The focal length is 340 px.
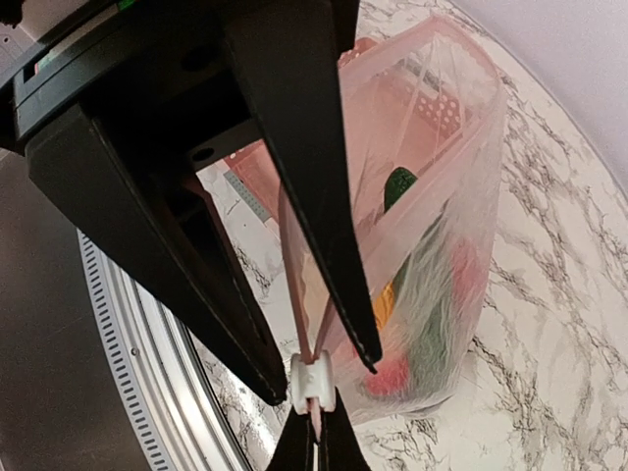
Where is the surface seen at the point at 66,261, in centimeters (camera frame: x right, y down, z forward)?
(-38.9, 4.7, 45.4)

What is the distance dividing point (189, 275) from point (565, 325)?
0.487m

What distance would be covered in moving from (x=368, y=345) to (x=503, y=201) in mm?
436

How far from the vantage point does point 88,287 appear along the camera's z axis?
1.429 ft

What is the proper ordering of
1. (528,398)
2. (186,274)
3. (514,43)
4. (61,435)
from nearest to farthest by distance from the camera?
(186,274) < (528,398) < (61,435) < (514,43)

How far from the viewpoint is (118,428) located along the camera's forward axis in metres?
0.364

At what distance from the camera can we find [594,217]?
0.394 meters

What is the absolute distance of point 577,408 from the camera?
12.27 inches

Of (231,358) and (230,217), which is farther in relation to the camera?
(230,217)

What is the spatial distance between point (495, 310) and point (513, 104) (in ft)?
1.144

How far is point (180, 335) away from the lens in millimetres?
400

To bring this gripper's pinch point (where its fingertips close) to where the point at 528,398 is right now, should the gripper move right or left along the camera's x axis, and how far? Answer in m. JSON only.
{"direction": "right", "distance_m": 0.281}

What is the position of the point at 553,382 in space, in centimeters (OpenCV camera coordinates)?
(32.5, 19.6, 33.1)

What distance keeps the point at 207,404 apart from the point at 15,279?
43.8 centimetres

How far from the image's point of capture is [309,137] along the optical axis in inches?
2.25

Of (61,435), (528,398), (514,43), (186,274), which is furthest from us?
(514,43)

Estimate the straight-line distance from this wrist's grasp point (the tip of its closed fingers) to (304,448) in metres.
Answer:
0.026

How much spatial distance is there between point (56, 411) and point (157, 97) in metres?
0.561

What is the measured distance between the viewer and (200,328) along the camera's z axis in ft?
0.214

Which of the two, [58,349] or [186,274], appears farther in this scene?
[58,349]

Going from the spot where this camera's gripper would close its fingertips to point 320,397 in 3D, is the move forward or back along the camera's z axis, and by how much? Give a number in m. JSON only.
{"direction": "back", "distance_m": 0.017}

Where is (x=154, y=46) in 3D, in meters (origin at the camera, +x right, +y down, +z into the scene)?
(-0.027, -0.034, 0.051)

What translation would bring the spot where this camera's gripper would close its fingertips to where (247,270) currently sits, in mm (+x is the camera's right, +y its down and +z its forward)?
(-74, -5, 327)

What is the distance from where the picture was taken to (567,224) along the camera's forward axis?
396 millimetres

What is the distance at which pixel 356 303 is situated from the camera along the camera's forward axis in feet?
0.229

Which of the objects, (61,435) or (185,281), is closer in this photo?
(185,281)

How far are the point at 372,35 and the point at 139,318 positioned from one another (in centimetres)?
60.7
